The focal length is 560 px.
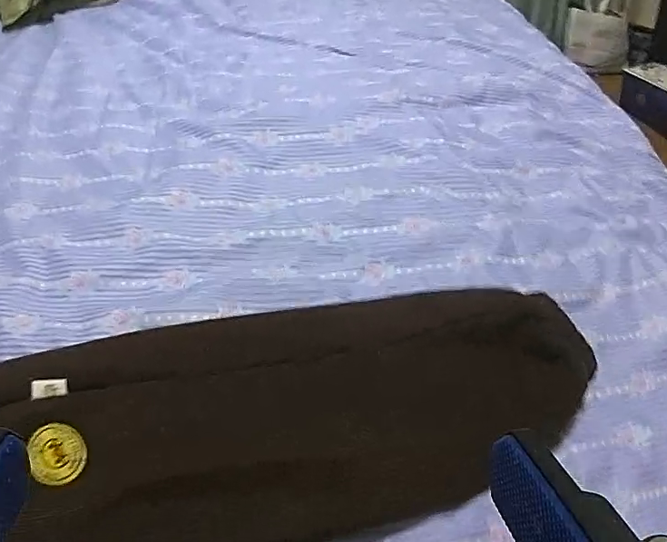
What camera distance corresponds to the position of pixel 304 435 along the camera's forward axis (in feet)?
1.134

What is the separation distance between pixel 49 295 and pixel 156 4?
0.786 m

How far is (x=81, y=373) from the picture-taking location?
0.358 metres

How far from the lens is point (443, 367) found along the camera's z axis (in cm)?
38.9

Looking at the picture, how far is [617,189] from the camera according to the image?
61.3 cm

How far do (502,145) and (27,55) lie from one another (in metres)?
0.773

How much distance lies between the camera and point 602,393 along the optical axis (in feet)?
1.329

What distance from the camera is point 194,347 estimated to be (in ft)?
1.272

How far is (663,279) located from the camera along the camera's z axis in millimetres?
501

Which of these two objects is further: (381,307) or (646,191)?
(646,191)

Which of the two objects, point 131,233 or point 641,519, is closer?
point 641,519

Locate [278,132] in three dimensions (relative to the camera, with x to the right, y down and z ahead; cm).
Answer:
(-6.1, -15.7, 61.9)

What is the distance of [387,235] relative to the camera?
0.512m

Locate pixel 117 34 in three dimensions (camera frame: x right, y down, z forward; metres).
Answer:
(-0.363, -0.413, 0.853)

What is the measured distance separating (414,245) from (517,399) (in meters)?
0.181

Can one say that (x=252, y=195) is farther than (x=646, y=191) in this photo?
No

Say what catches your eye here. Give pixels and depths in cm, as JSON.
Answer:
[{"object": "lilac striped bedspread", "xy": [176, 168], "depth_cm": 56.5}]

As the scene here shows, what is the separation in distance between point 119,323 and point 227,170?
0.215m
